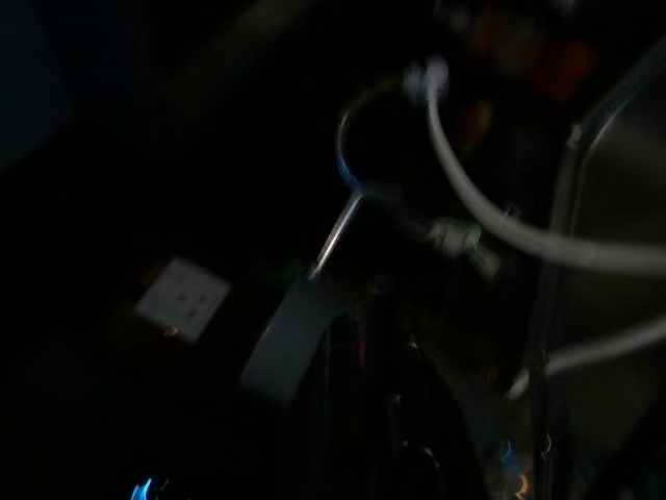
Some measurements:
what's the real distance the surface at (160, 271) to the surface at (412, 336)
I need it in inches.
20.1
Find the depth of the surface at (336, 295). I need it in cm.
40.3
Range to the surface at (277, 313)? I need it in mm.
368
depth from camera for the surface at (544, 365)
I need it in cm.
41.2
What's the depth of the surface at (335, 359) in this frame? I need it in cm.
8.0
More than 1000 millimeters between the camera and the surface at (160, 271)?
no
